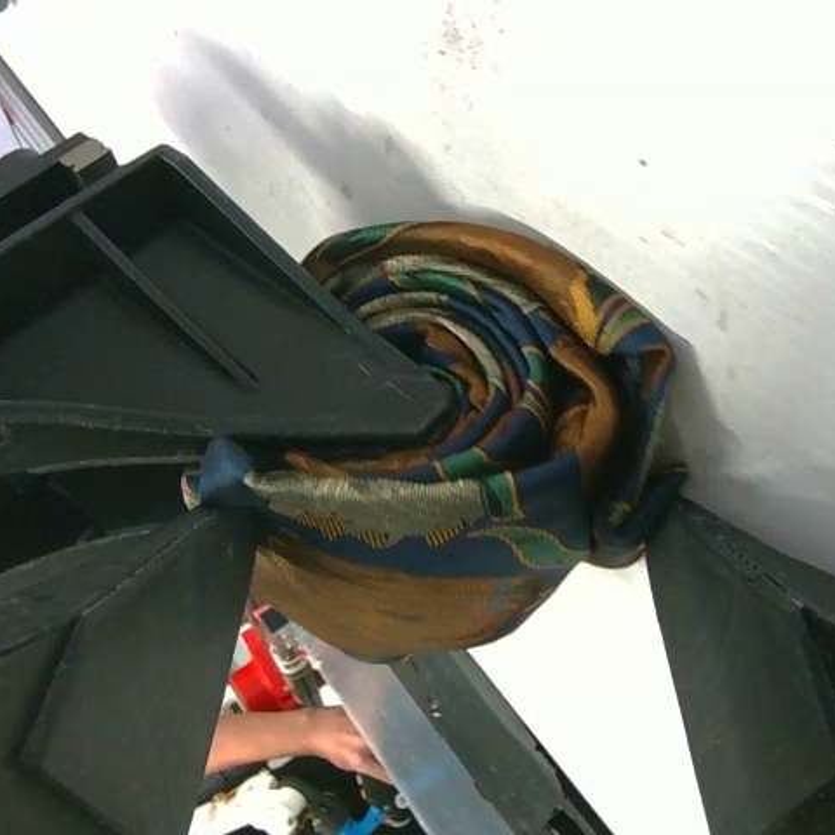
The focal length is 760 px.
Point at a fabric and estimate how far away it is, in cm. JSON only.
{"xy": [425, 540], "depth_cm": 13.2}
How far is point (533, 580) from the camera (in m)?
0.141
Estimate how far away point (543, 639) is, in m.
0.242
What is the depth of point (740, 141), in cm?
9.7
